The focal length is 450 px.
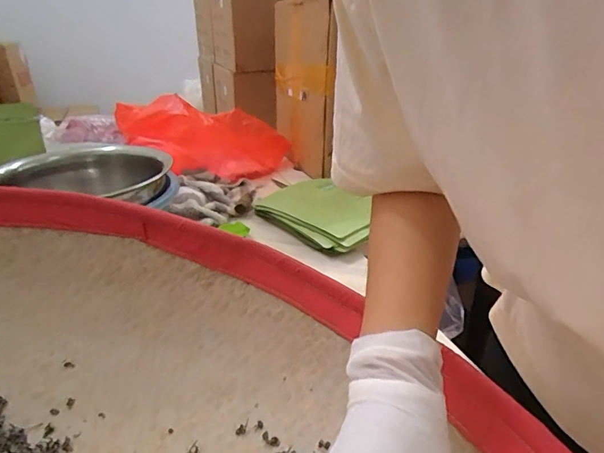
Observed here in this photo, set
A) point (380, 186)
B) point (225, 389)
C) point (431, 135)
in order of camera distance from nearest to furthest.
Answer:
1. point (431, 135)
2. point (380, 186)
3. point (225, 389)

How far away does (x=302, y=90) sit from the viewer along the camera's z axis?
1.068 metres

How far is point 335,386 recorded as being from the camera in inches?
17.61

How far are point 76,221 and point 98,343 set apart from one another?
0.152 meters

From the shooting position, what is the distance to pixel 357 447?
231 millimetres

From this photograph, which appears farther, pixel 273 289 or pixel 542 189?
pixel 273 289

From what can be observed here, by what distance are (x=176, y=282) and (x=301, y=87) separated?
2.249ft

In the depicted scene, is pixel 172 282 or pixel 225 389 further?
pixel 172 282

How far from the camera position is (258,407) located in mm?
442

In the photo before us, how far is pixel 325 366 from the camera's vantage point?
0.467 m

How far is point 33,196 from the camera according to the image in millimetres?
520

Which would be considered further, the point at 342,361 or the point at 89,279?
the point at 89,279

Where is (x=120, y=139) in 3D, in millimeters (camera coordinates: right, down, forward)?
(-682, -324, 1641)

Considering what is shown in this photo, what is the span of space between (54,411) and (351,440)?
13.42 inches

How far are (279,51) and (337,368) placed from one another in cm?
96.3

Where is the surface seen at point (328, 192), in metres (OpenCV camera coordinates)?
(0.053, -0.068, 0.906)

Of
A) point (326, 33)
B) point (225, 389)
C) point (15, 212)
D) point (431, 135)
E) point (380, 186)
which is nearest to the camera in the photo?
point (431, 135)

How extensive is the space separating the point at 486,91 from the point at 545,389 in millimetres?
304

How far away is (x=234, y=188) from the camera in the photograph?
3.302 feet

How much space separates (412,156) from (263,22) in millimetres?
1198

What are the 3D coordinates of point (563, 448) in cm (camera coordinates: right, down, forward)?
(18.0, 15.3, 31.6)

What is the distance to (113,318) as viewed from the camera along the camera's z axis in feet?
1.684

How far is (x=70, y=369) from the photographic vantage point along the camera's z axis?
1.540ft
